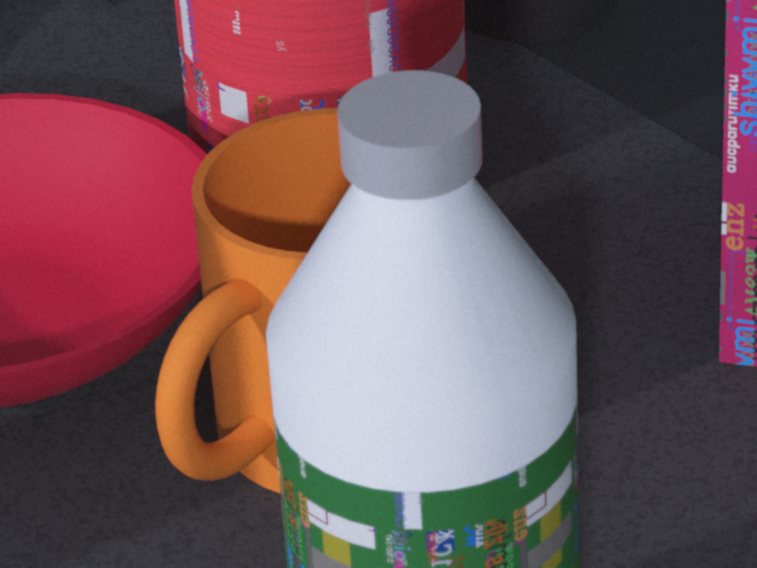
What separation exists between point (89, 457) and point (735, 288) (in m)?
0.188

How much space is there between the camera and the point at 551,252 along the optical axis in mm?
898

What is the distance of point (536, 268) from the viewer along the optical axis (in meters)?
0.642

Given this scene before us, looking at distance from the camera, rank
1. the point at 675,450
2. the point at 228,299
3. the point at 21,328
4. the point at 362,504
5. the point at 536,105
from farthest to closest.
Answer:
the point at 536,105
the point at 21,328
the point at 675,450
the point at 228,299
the point at 362,504

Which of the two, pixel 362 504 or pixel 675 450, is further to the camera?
pixel 675 450

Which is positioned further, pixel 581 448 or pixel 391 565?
pixel 581 448

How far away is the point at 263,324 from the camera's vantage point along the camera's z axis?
2.555ft

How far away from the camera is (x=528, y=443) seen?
25.14 inches

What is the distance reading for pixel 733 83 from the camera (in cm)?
79.3

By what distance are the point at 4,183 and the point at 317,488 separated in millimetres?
296

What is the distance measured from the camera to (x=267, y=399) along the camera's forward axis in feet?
2.606

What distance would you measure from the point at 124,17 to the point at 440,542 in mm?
421

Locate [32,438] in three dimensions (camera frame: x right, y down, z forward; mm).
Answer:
(-98, 44, 838)

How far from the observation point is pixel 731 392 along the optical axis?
83.8cm

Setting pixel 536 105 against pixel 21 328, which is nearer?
pixel 21 328

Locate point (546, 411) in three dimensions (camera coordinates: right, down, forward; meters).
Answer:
(0.036, 0.028, 0.639)

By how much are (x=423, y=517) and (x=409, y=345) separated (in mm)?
41

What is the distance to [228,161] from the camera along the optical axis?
0.808 metres

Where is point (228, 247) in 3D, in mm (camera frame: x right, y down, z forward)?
(-39, -10, 771)

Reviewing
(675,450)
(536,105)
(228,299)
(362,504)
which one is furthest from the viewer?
(536,105)

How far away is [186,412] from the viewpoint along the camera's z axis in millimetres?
763

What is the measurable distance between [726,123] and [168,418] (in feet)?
0.564
